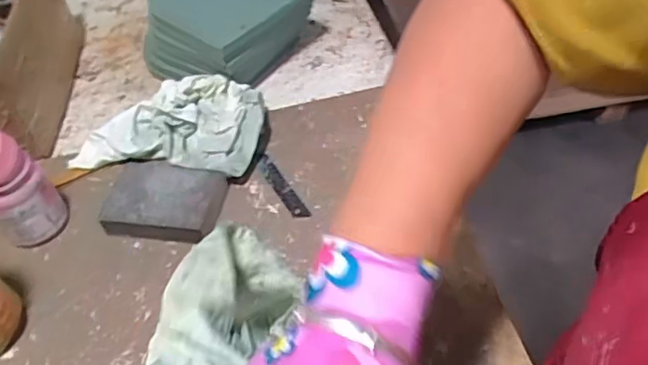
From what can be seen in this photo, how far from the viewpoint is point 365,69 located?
683 mm

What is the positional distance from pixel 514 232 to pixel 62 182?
124.9cm

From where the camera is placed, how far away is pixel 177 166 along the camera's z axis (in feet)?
1.866

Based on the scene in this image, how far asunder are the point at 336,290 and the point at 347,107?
0.395 m

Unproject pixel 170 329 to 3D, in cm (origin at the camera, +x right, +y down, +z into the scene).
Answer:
(-9.1, 8.7, 34.3)

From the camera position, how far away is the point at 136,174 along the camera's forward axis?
1.799 ft

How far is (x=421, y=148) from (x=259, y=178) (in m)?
0.314

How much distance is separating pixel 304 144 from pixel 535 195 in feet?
3.557

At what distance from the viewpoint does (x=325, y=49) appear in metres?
0.721

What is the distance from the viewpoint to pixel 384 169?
275 mm

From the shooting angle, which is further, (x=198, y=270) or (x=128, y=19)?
(x=128, y=19)

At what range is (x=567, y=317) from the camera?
1.562 metres

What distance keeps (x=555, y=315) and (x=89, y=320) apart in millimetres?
1394

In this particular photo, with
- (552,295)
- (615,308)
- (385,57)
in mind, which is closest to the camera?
(615,308)

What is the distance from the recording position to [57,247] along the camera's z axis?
53.5 cm

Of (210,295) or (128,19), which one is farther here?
(128,19)

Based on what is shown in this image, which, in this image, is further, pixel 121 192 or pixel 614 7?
pixel 121 192

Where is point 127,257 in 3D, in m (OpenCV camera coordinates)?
(-0.176, 0.067, 0.519)

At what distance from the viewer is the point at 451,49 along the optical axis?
0.917ft

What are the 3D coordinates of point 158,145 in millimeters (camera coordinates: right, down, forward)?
(-167, -37, 586)

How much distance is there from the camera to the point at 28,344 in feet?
1.541

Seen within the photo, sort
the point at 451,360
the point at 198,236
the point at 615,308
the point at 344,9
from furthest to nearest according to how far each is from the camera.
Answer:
the point at 344,9 > the point at 198,236 > the point at 451,360 > the point at 615,308

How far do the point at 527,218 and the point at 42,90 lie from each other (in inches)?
48.99
